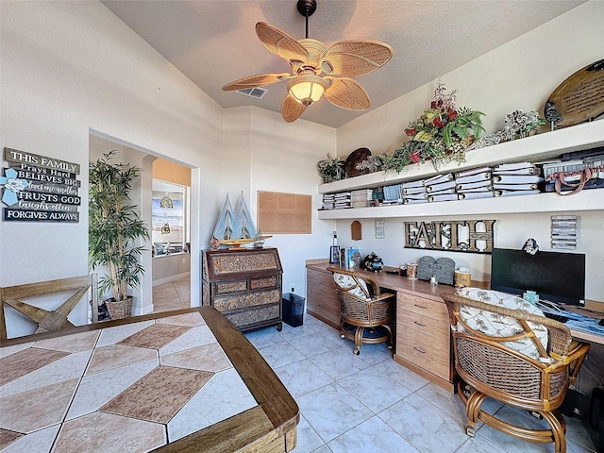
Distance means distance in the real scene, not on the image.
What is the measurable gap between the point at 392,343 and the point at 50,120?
11.5ft

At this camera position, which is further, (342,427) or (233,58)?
(233,58)

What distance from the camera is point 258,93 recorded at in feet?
10.5

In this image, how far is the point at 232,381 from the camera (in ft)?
2.66

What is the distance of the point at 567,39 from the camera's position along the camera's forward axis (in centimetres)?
193

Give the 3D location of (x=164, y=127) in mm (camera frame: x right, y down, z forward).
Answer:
(-1444, -1037, 2605)

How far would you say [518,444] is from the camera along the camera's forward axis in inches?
63.1

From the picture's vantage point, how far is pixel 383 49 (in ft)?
4.74

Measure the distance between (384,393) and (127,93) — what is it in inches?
134

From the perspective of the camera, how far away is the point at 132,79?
7.29 feet

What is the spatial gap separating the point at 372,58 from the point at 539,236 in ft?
6.67

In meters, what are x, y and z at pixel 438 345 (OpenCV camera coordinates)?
(1.20, 1.05, 2.19)

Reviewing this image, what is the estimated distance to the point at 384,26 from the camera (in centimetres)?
208

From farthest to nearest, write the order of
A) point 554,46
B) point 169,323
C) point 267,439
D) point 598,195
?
1. point 554,46
2. point 598,195
3. point 169,323
4. point 267,439

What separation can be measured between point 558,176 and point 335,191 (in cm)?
250

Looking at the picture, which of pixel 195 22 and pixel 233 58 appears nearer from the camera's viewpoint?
pixel 195 22

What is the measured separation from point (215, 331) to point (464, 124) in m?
2.53

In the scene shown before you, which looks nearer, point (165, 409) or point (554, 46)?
point (165, 409)

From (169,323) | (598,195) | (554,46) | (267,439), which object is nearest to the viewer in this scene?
(267,439)

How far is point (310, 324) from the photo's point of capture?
11.6ft

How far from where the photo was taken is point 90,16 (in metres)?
1.85

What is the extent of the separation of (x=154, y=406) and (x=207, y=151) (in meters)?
3.16

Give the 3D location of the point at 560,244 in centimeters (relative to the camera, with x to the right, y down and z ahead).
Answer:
(209, 15, 200)
